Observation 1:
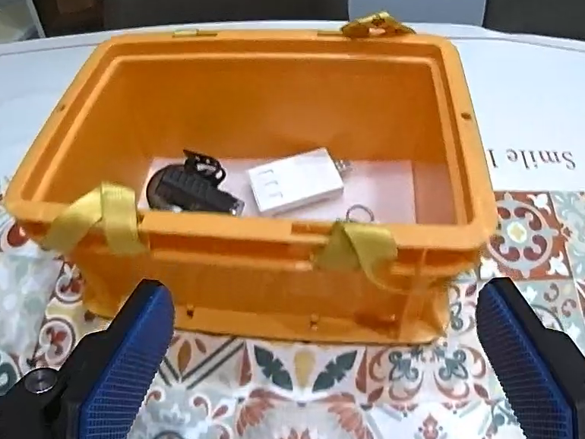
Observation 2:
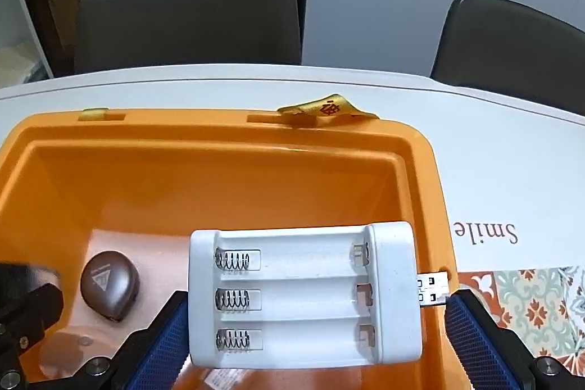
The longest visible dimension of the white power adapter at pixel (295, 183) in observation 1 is 3.0 inches.
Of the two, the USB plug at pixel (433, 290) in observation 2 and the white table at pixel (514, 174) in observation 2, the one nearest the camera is the USB plug.
